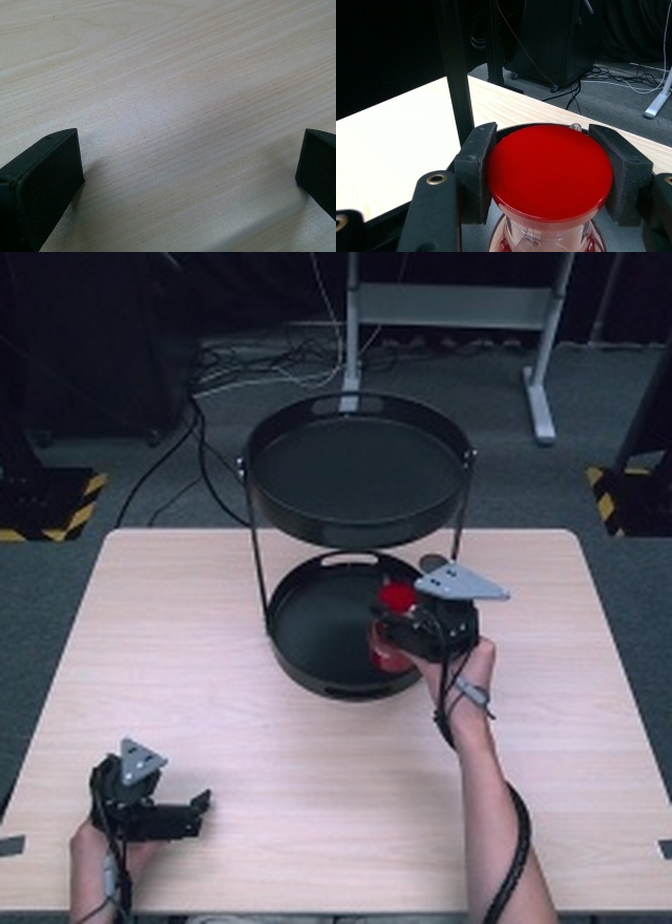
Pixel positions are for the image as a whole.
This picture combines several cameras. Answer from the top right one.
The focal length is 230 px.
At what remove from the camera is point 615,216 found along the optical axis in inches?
2.84

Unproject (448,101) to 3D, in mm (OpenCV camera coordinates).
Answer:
(-116, -52, 495)

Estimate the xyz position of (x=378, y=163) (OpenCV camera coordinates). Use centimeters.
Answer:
(-18.5, 5.5, 35.2)

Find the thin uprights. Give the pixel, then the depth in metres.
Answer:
[456, 67], 0.233 metres

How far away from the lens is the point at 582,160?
0.07 metres

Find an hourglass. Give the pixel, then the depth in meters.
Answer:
(550,170), 0.072 meters

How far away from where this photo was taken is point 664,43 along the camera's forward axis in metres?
1.61

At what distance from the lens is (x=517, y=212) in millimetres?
62

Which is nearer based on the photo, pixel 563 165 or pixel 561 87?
pixel 563 165

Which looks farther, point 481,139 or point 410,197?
point 410,197

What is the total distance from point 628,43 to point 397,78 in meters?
1.79

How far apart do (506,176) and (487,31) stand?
62.84 inches

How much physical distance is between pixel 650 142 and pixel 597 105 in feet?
4.45

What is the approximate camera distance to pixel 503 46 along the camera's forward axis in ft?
5.96

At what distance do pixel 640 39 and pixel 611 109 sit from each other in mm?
686

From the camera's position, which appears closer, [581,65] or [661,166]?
[661,166]

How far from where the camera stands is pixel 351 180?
0.33 metres

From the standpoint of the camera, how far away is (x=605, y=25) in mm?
1873

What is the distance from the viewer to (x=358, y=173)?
338 millimetres
